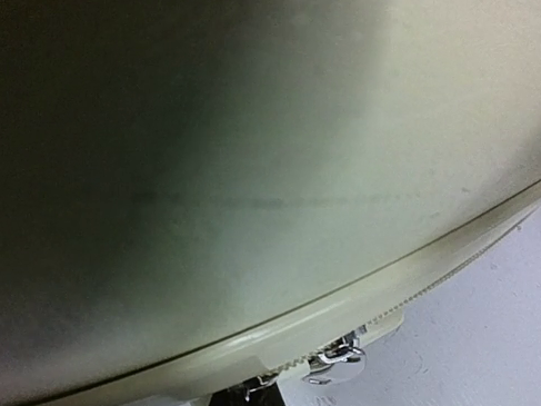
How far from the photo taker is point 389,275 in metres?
0.078

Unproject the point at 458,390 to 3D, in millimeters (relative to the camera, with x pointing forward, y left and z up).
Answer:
(197, -117, -116)

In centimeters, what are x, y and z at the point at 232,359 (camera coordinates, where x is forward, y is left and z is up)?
(7.1, 0.7, -3.1)

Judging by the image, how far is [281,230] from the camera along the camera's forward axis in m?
0.052

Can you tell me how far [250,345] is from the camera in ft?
0.232

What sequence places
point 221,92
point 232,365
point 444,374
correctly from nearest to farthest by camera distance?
point 221,92 → point 232,365 → point 444,374

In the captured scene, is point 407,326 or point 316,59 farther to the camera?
point 407,326

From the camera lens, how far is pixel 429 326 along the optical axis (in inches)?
8.51

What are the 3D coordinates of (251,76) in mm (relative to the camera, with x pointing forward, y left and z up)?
(35, 2, 12)

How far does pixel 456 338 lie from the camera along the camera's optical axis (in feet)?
0.703

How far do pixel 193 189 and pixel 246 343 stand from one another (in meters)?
0.041

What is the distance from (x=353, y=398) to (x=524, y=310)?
0.151m

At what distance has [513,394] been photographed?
19.9cm

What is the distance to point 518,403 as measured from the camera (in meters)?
0.196

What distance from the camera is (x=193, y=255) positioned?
0.048m

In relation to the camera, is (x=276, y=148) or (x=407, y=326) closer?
(x=276, y=148)

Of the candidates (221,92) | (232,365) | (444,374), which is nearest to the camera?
(221,92)

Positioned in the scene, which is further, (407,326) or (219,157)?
(407,326)

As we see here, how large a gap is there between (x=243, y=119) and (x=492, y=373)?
0.255 metres

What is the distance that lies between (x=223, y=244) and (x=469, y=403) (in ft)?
0.753

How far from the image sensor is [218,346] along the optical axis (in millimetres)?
67
